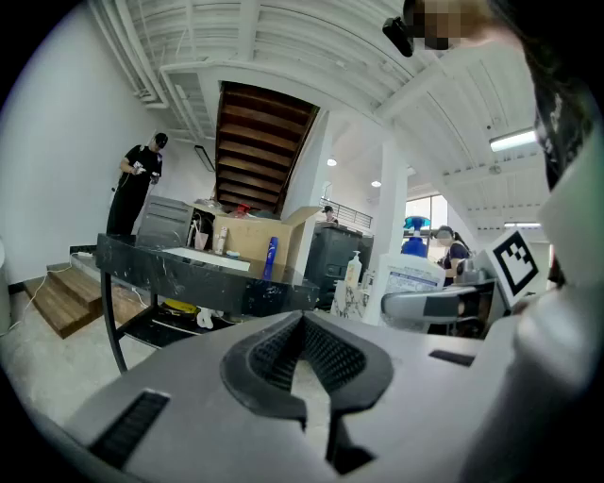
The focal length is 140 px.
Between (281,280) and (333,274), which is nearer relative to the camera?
(281,280)

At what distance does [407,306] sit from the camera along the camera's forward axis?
0.117m

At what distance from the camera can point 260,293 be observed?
19.32 inches

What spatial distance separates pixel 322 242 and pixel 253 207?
2.019 m

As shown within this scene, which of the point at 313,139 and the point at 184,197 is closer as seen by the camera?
the point at 313,139

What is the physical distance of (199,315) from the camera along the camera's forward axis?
729 mm

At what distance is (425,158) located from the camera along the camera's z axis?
1.720 m

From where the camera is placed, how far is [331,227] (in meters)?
1.481

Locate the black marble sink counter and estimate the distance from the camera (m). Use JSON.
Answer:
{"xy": [179, 274], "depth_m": 0.400}

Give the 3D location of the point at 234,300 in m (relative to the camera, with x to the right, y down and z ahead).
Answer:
(-0.243, 0.210, 0.459)

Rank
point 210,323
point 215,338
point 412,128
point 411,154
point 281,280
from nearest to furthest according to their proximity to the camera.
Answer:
point 215,338, point 281,280, point 210,323, point 412,128, point 411,154

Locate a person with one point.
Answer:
(138, 193)

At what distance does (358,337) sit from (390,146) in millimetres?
2252

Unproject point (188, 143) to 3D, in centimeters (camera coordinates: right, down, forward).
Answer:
(-258.6, -221.7, 232.0)

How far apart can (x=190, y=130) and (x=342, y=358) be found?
345.8 centimetres

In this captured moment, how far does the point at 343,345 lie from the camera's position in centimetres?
6.4

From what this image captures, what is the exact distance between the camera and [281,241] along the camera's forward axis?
982 millimetres

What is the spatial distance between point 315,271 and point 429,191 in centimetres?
368.7

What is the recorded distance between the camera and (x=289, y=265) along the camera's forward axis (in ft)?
4.833
